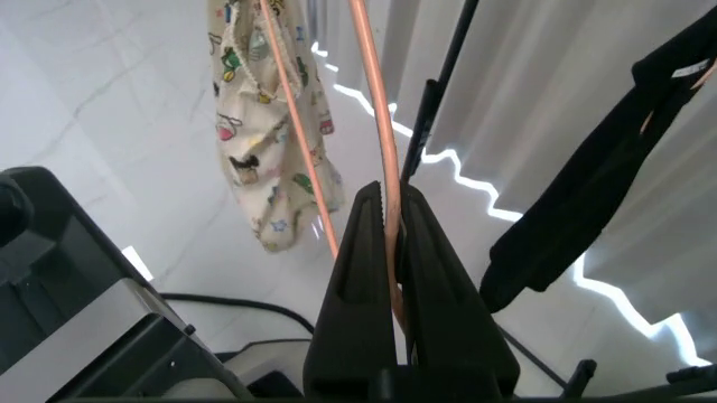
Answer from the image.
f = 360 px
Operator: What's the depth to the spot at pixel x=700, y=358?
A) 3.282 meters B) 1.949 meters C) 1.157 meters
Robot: C
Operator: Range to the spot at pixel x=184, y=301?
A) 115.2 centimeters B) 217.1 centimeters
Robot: A
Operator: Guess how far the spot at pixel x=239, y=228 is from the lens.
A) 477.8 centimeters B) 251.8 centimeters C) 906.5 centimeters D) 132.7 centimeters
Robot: D
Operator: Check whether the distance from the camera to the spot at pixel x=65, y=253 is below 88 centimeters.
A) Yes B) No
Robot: A
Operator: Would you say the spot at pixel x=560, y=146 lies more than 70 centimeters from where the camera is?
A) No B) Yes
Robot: B
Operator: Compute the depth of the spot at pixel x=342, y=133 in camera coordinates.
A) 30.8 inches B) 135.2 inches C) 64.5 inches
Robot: C
